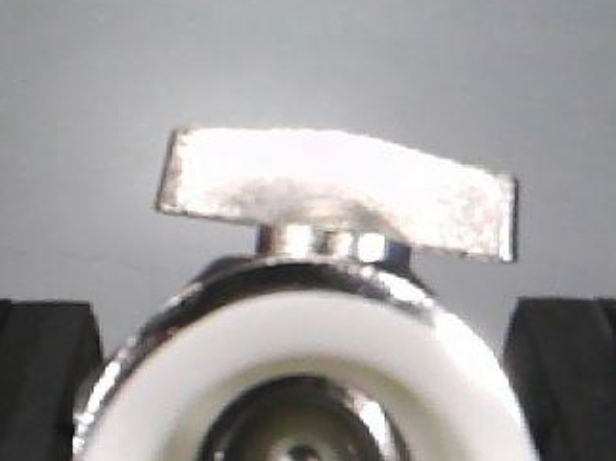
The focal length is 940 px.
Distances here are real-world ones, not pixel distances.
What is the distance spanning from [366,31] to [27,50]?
0.49 m

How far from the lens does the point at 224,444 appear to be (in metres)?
0.12

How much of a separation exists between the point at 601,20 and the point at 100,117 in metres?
0.76

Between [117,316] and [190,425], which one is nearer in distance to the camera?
[190,425]

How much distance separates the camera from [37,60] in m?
1.32

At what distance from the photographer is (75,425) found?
0.11m

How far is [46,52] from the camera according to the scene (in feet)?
4.34

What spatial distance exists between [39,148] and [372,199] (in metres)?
1.17

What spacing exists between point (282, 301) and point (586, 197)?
1.26 m

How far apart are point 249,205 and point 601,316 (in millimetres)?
58

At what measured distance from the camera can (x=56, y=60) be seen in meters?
1.32

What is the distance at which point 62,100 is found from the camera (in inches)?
51.00

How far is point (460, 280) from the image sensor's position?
1241mm

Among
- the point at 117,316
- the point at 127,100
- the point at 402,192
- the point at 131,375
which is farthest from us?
the point at 127,100

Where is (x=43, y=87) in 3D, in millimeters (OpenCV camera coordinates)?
(-368, -199, 1301)

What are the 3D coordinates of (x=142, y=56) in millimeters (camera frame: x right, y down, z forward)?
(-237, -249, 1335)

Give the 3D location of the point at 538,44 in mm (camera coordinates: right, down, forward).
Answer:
(345, -277, 1396)

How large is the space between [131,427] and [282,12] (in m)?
1.33

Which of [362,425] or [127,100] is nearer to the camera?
[362,425]

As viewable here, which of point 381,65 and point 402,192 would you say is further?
point 381,65

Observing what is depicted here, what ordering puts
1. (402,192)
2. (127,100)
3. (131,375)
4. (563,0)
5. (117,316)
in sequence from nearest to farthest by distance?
(131,375), (402,192), (117,316), (127,100), (563,0)

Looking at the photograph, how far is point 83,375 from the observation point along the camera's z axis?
10.8 cm

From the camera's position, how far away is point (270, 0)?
139.1 centimetres
